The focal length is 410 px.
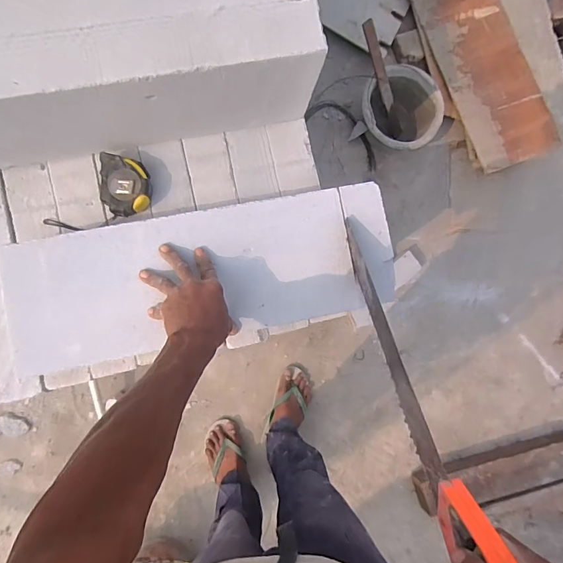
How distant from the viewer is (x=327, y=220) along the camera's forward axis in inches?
26.01

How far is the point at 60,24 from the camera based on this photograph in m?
0.513

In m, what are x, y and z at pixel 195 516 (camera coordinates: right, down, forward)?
(-0.265, 0.730, 1.258)

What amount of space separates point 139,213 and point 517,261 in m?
1.289

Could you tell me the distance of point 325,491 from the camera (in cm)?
80.2

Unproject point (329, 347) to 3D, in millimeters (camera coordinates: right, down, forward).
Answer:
(160, 219, 1343)

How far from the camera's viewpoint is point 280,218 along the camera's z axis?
65.0 cm

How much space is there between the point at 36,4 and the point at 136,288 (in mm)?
383

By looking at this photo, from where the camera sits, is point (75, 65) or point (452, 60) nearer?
point (75, 65)

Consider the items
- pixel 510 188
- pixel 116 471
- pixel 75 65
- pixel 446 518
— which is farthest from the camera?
pixel 510 188

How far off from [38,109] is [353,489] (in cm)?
131.6

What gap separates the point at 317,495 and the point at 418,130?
3.881ft

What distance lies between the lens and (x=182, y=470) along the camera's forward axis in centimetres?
126.4

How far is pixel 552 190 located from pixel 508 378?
0.680 metres

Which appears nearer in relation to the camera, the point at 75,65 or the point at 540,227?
the point at 75,65

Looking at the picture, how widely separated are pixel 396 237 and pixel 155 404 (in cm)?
112.6

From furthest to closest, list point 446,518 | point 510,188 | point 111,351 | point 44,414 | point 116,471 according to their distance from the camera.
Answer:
point 510,188, point 44,414, point 111,351, point 446,518, point 116,471

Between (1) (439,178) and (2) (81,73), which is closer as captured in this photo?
(2) (81,73)

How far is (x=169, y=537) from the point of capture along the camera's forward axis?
1216 mm

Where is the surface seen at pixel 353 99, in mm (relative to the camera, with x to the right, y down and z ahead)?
(251, -639, 1426)

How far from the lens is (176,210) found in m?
0.706

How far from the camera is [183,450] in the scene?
1.263 metres

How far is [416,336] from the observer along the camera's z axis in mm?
1345
